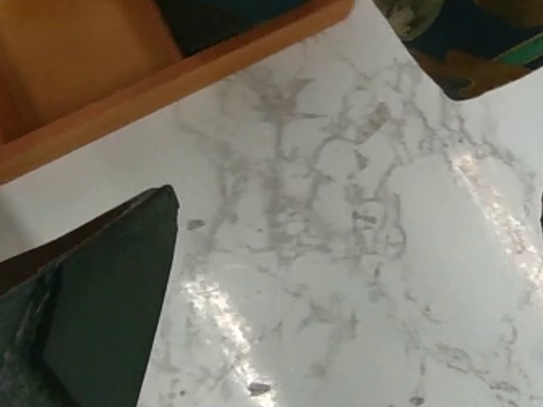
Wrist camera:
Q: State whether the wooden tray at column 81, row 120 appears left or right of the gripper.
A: Left, as far as I can tell.
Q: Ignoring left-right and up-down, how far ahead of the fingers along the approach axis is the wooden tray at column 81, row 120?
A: 100 mm from the fingertips.
